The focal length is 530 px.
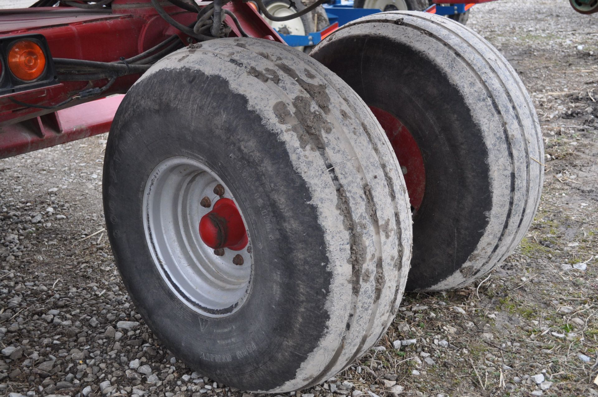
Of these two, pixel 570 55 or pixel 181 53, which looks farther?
pixel 570 55

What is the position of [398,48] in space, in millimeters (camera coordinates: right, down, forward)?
(416, -631, 2223)

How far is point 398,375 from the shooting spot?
198 cm

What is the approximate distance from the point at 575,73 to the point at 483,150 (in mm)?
4566

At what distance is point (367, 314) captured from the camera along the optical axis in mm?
1531

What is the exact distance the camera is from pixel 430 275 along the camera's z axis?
2318 millimetres

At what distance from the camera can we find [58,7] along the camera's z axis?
278 cm

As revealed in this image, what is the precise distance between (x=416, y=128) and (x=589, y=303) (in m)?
1.13

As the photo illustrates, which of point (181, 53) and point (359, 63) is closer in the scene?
point (181, 53)

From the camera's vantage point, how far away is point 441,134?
84.7 inches

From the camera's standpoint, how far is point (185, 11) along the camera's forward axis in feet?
8.05

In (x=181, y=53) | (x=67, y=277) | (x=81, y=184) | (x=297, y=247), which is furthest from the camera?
(x=81, y=184)

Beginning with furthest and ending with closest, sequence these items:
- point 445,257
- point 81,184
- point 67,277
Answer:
point 81,184, point 67,277, point 445,257

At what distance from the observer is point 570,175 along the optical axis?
3.62 meters

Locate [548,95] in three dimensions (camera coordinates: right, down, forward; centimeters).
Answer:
(242, -100, 513)

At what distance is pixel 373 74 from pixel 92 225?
1.96 metres

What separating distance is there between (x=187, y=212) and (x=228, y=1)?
2.60 ft

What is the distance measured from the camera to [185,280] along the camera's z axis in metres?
1.96

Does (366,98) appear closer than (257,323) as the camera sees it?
No

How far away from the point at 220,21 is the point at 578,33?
24.6 ft

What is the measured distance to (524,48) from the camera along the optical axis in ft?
23.5

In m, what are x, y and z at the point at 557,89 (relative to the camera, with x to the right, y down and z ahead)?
(2.62, -1.11, 5.37)

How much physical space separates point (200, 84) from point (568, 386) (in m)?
1.68
